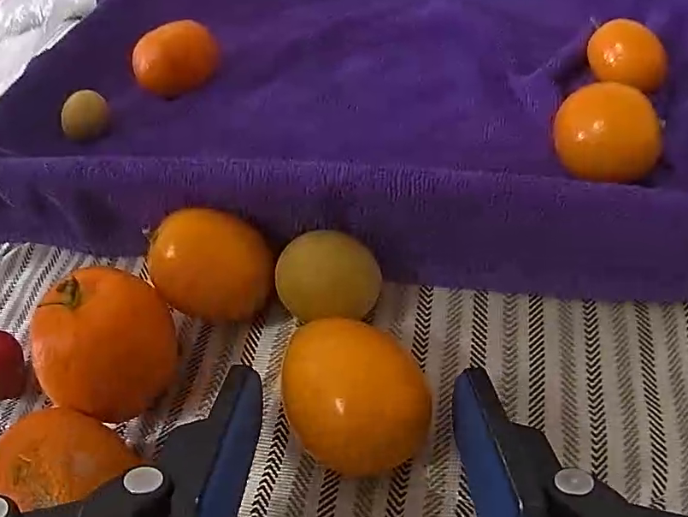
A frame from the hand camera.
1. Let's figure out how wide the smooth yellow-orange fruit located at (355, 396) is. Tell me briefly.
It measures about 32 mm.
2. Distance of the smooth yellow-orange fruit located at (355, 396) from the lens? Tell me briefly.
Estimated at 105 mm.
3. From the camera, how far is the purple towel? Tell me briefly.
It's roughly 204 mm from the lens.
